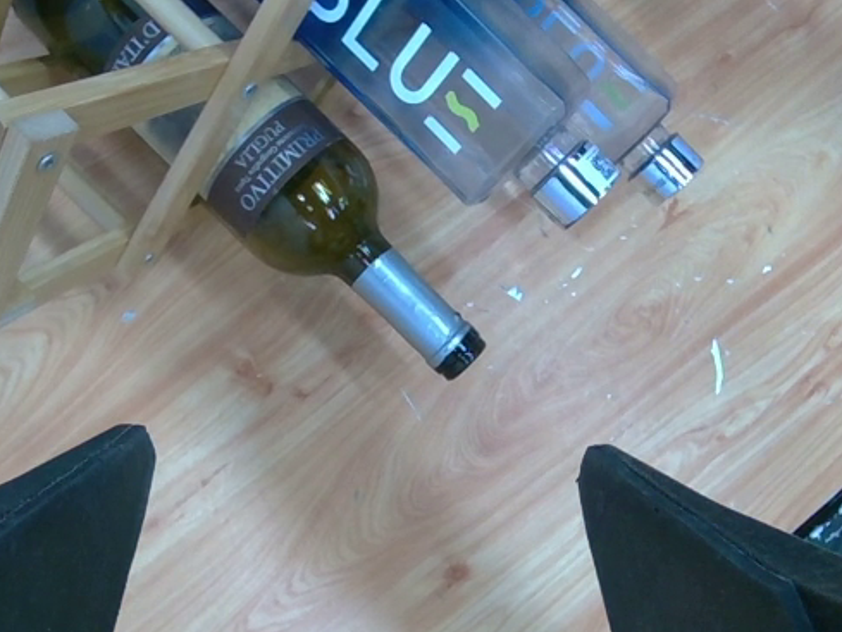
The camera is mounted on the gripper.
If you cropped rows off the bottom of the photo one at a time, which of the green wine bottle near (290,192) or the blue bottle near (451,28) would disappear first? the green wine bottle
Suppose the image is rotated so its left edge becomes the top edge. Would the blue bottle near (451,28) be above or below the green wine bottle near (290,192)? below
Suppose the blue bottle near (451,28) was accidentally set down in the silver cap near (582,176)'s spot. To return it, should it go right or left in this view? left
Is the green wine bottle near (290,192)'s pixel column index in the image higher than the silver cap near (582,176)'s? no
